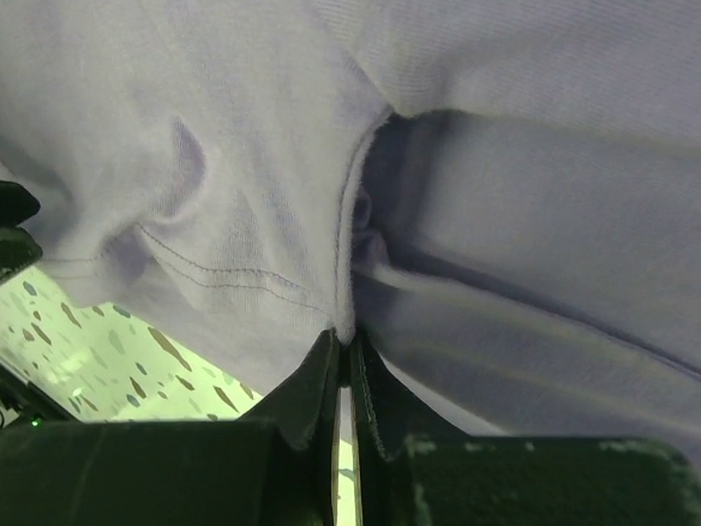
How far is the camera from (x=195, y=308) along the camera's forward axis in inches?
7.19

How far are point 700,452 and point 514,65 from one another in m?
0.10

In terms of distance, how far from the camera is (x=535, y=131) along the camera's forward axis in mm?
93

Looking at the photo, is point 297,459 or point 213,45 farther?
point 213,45

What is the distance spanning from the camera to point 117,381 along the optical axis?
12.52 inches

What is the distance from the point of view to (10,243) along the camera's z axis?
0.16m

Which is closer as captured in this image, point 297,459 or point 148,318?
point 297,459

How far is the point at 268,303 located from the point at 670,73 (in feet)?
0.39

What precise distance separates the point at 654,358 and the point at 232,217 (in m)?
0.12

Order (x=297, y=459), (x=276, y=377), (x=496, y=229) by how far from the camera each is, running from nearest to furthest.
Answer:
(x=297, y=459) < (x=496, y=229) < (x=276, y=377)

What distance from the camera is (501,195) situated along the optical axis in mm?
104

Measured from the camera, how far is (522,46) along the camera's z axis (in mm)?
79

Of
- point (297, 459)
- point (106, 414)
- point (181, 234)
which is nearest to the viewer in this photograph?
point (297, 459)

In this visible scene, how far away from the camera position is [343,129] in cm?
10.1

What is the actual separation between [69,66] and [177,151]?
51 millimetres

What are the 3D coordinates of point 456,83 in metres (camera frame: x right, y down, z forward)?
(0.019, -0.032, 0.085)

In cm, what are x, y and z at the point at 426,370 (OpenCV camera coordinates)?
(2.3, 3.2, 14.0)

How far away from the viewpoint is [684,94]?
0.251 feet

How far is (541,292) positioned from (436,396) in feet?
0.17

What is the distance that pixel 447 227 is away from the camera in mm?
114

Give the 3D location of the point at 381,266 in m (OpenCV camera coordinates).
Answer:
(0.008, 0.001, 0.123)

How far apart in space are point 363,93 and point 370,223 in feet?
0.13

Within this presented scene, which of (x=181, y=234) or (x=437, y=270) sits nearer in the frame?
(x=437, y=270)
